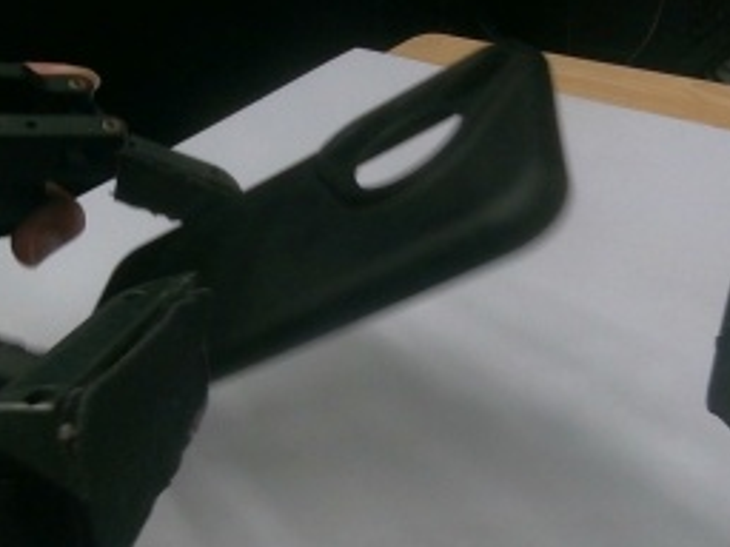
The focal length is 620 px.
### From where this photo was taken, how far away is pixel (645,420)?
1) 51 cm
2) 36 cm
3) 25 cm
3) 25 cm

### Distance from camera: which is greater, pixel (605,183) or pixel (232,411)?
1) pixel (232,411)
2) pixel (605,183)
2) pixel (605,183)

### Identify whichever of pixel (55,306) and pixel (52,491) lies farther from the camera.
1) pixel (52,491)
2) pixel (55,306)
2) pixel (55,306)

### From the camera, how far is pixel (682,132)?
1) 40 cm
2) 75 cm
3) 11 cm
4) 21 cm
1) 40 cm

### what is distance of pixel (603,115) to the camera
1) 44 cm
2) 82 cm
1) 44 cm

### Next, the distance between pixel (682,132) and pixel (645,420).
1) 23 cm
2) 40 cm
1) 23 cm

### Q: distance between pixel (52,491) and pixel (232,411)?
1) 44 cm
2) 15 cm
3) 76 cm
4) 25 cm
4) 25 cm

